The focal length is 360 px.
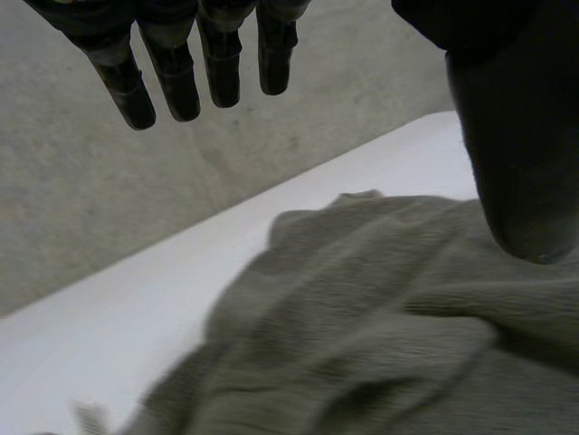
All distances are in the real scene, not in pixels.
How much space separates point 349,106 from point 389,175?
0.32 meters

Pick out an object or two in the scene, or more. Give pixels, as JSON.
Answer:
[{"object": "towel", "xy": [380, 327]}]

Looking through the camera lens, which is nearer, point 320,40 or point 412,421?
point 412,421

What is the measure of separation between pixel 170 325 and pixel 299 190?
0.38m

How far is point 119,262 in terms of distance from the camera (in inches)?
24.81

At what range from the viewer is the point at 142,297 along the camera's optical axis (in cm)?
45.5

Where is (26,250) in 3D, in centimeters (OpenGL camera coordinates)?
(-42.5, -4.8, -56.7)

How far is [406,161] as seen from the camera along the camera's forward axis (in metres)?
0.63

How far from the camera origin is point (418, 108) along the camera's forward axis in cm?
96.2

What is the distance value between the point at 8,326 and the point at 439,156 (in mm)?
727

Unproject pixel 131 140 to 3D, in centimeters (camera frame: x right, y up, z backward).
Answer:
(-27.7, 14.1, -61.8)

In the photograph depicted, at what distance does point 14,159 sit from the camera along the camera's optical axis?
1.769ft

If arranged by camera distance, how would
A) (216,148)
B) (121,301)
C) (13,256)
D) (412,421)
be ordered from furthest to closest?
1. (216,148)
2. (13,256)
3. (121,301)
4. (412,421)

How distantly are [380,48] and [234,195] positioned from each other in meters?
0.51

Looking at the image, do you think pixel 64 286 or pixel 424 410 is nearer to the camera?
pixel 424 410

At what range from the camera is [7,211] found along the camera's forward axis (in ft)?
1.79

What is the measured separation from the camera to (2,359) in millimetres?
427

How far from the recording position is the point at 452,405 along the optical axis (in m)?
0.18
